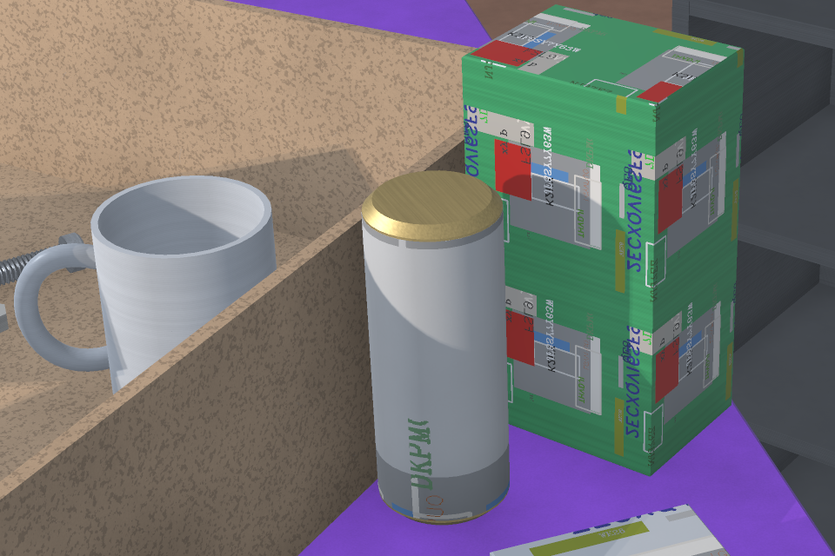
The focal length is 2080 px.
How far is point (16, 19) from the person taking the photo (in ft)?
3.52

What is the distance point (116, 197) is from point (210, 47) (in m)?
0.15

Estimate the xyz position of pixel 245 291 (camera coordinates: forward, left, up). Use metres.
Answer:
(0.858, 0.071, -0.006)

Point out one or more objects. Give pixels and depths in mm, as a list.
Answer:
- can [437,345]: 779 mm

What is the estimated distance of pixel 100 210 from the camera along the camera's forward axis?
87.8 centimetres

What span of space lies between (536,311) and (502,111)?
0.09 m

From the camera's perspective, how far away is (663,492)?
2.746ft

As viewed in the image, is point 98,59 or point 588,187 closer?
point 588,187

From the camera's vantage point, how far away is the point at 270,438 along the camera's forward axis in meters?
0.77

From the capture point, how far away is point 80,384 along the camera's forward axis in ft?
3.03

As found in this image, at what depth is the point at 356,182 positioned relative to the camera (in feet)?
3.29

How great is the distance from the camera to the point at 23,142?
3.643 ft

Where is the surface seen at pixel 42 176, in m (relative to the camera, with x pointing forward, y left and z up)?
(1.110, 0.200, 0.054)

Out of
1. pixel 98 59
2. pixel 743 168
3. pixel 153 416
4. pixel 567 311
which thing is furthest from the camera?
pixel 743 168

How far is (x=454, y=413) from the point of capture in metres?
0.79

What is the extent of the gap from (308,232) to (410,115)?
0.323 feet

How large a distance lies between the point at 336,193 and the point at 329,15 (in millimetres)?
318

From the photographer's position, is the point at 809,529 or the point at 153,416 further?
the point at 809,529
